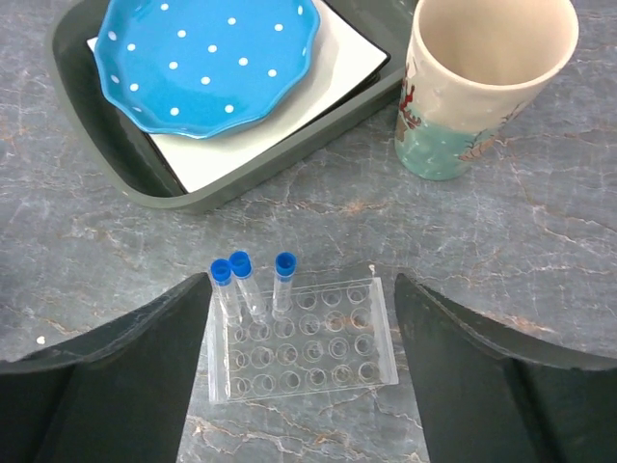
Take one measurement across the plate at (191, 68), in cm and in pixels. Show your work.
Real span ≈ 18.2 cm
Edge pixels: (98, 69), (308, 69)
Apparent span = 308 - 98 = 210 px
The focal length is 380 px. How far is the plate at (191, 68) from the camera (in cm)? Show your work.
Distance = focal length · real span / apparent span = 380 · 18.2 / 210 = 32.9 cm
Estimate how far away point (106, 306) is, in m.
0.323
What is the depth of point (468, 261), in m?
0.313
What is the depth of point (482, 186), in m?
0.333
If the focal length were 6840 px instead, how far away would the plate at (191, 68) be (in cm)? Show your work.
Distance = focal length · real span / apparent span = 6840 · 18.2 / 210 = 592.8 cm
